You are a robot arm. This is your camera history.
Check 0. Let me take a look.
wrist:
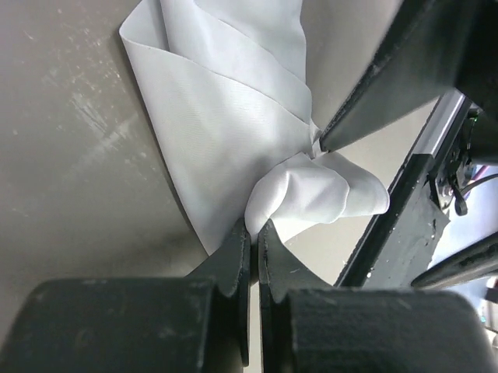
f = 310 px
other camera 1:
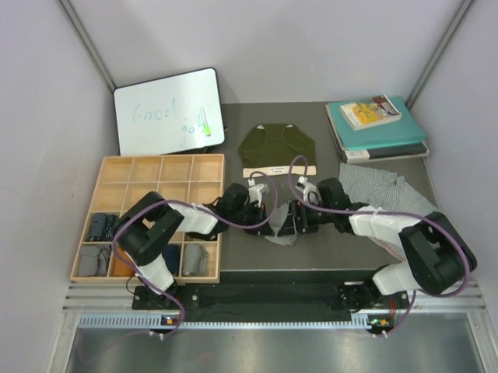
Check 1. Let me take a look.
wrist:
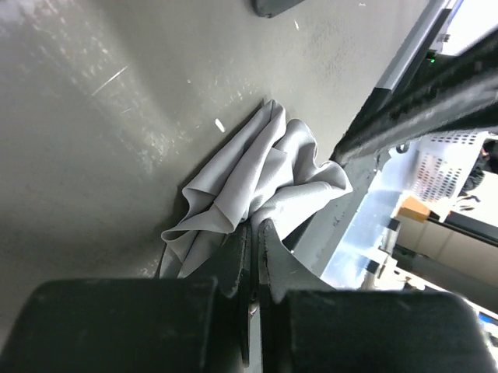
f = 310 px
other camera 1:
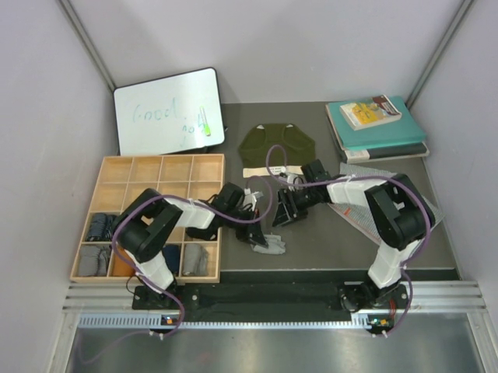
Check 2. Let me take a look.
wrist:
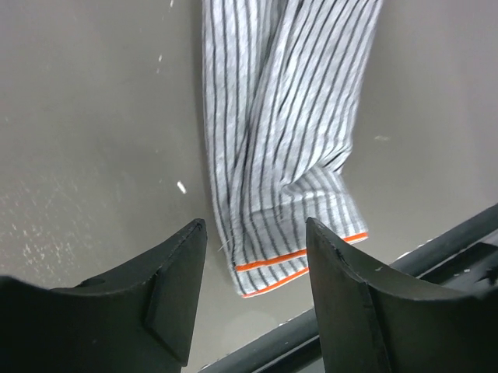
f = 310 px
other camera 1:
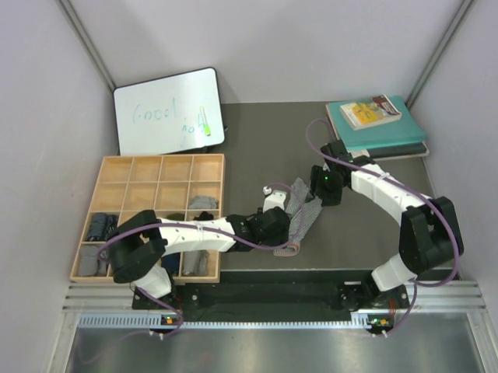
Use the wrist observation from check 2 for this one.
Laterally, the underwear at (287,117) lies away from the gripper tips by 0.017 m right.
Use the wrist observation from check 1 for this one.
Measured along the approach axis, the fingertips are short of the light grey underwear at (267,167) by 0.011 m.
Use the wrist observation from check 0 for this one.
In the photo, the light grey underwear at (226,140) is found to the left of the gripper.
